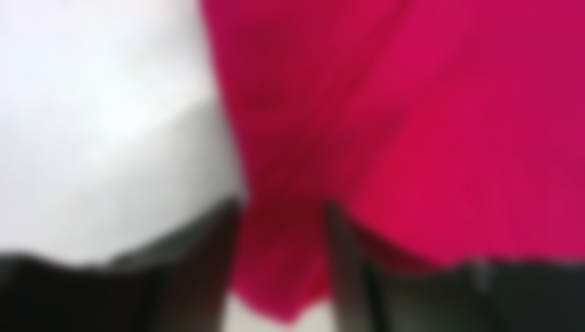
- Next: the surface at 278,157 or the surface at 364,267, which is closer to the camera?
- The surface at 364,267
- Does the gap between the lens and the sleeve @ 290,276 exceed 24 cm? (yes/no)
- No
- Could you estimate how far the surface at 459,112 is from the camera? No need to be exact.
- 16 cm
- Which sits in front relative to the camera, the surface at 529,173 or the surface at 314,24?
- The surface at 314,24
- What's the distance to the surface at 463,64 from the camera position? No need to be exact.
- 15 cm
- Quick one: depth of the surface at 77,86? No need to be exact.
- 13 cm
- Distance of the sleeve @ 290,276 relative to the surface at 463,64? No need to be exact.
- 14 cm
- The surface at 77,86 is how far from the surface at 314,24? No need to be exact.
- 11 cm
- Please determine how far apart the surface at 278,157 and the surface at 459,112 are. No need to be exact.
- 10 cm
